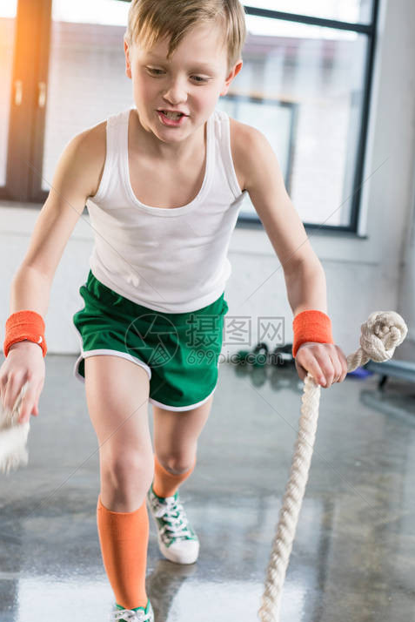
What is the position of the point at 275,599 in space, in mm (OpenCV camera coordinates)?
(65, 275, 714)

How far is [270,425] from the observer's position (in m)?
2.47

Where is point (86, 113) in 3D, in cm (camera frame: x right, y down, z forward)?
(-58, -94, 367)

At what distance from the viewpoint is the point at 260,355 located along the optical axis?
9.64ft

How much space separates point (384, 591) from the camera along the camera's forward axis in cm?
128

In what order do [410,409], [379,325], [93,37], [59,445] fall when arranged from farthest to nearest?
[93,37]
[410,409]
[59,445]
[379,325]

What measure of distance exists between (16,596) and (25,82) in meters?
2.89

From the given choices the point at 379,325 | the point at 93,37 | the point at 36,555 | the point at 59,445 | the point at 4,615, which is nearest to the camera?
the point at 379,325

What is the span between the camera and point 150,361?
1127mm

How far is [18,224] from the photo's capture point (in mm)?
3572

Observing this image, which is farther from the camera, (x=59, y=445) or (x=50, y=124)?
(x=50, y=124)

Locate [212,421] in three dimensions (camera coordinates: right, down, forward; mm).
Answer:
(17, 361, 2470)

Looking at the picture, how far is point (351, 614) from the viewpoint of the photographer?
118cm

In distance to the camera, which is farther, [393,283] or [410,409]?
[393,283]

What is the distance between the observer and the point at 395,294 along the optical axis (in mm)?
4048

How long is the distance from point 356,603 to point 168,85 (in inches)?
33.7

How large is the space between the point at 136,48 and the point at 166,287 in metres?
0.35

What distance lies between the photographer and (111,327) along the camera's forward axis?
111cm

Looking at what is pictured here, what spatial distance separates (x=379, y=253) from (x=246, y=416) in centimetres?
176

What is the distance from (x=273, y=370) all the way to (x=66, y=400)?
1.27 metres

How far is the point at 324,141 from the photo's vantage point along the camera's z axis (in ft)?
13.2

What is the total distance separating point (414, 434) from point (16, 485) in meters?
1.37

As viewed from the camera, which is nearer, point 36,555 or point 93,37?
point 36,555
